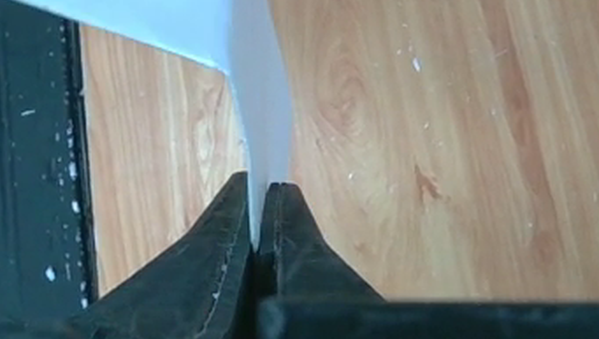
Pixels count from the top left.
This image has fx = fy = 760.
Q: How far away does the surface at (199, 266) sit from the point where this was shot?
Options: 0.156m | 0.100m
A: 0.100m
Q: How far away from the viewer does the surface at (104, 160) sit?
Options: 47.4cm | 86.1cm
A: 47.4cm
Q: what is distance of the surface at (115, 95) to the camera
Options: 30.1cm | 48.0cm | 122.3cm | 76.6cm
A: 48.0cm
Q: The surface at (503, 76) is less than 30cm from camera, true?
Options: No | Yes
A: No
